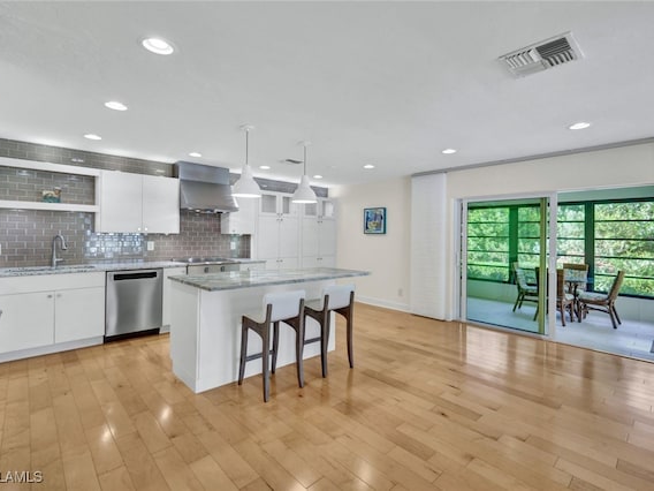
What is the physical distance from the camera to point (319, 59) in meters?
2.11

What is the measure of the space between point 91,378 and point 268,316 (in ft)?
6.15

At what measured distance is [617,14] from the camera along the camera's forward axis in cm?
165

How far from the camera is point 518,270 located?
4920mm

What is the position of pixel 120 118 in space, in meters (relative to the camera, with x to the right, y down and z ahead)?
(-1.96, -1.21, 3.24)

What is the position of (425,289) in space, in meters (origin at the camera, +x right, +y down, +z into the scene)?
(1.67, 0.75, 5.69)

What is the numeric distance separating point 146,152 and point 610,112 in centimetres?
516

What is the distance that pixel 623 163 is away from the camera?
150 inches

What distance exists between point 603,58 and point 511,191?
2862 mm

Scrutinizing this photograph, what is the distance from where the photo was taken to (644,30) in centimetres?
177

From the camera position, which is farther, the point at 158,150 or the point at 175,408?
the point at 158,150

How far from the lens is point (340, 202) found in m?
7.39

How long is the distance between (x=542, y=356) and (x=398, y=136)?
2.99 m

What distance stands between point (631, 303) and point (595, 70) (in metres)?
5.36

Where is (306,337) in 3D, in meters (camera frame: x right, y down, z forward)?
(-0.22, 1.00, 3.71)

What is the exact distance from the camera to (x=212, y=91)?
261 cm

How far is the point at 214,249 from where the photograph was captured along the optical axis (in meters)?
5.72

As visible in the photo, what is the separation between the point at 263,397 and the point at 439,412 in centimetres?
142

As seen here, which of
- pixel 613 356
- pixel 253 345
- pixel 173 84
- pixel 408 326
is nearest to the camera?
pixel 173 84

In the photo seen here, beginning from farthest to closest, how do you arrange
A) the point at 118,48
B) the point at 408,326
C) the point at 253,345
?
the point at 408,326
the point at 253,345
the point at 118,48

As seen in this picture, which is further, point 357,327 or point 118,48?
point 357,327

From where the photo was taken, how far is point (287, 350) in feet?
11.7

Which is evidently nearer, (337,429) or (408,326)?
(337,429)
